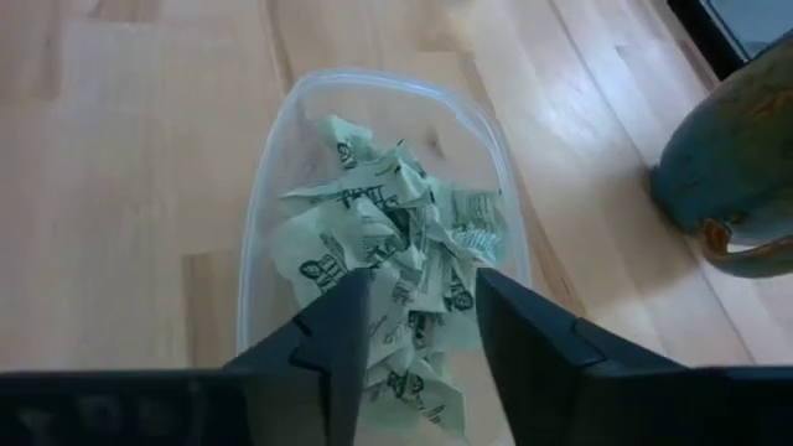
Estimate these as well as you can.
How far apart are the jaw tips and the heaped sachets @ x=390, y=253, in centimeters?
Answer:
Estimated at 3.6 cm.
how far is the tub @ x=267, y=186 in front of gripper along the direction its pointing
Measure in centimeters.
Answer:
It's 8.2 cm.
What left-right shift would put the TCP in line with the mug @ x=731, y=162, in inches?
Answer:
Something like 6.0 in to the right.
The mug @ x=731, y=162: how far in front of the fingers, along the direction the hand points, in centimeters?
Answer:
Looks like 9.7 cm.
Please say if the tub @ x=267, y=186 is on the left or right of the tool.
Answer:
From what I can see, left.
